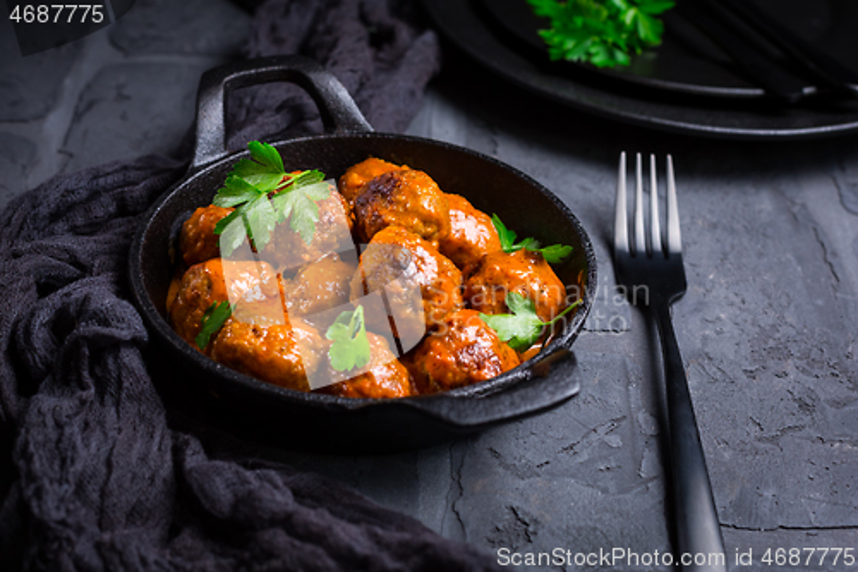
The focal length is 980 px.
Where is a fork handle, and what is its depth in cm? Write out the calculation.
Position in the image: (687, 462)
Endpoints: (663, 304), (704, 569)
Size in pixels = sqrt((704 - 663)^2 + (569 - 304)^2) = 268 px
True size: about 10.0 cm
Distance from the camera = focal length * true size / size in pixels = 980 * 10.0 / 268 = 36.6 cm
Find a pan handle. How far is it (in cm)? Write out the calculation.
Position in the image: (265, 74)
Endpoints: (198, 109), (345, 90)
Size in pixels = sqrt((345 - 198)^2 + (109 - 90)^2) = 148 px
True size: about 7.0 cm
Distance from the camera = focal length * true size / size in pixels = 980 * 7.0 / 148 = 46.4 cm
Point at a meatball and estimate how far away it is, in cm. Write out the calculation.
Position in the image: (459, 354)
Endpoints: (409, 370), (503, 342)
Size in pixels = sqrt((503 - 409)^2 + (370 - 342)^2) = 98 px
True size: about 3.7 cm
Distance from the camera = focal length * true size / size in pixels = 980 * 3.7 / 98 = 37.0 cm
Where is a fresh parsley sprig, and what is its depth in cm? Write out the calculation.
Position in the image: (266, 200)
Endpoints: (215, 225), (323, 176)
Size in pixels = sqrt((323 - 215)^2 + (225 - 176)^2) = 119 px
True size: about 4.8 cm
Distance from the camera = focal length * true size / size in pixels = 980 * 4.8 / 119 = 39.5 cm
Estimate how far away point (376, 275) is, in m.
0.370
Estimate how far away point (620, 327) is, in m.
0.451
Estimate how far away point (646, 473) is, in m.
0.390
